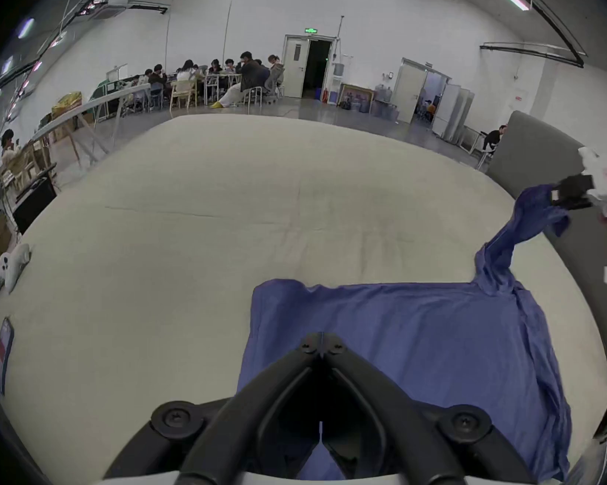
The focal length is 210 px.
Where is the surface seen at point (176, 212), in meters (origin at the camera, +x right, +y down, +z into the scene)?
(-0.242, -0.057, 0.353)

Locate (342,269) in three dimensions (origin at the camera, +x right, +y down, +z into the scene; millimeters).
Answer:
(57, 39, 300)

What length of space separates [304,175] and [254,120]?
642 millimetres

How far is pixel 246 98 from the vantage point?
12.508 feet

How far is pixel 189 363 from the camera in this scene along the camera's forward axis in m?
0.181

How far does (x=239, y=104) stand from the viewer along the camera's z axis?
386.5 cm

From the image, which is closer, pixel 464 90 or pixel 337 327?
pixel 337 327

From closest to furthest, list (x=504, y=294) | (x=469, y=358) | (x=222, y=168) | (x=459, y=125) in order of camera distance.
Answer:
(x=469, y=358), (x=504, y=294), (x=222, y=168), (x=459, y=125)

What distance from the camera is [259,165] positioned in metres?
0.515

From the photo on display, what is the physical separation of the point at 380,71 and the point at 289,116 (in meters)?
3.940

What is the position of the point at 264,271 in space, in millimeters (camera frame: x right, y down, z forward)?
(-54, 40, 282)

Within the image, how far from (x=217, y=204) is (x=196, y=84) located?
5352mm

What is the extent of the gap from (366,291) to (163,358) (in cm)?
26.6

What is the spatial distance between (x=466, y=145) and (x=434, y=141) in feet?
6.778

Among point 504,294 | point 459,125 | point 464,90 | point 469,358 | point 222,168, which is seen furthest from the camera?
point 459,125

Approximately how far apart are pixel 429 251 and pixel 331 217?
0.200 metres

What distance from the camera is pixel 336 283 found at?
28.0 centimetres

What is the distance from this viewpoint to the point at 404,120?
5.633 meters

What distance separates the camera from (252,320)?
225 mm

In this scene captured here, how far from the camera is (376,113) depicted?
16.665 ft

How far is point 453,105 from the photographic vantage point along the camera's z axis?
4188mm

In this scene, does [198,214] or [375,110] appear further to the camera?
[375,110]

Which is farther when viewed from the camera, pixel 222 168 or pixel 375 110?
pixel 375 110
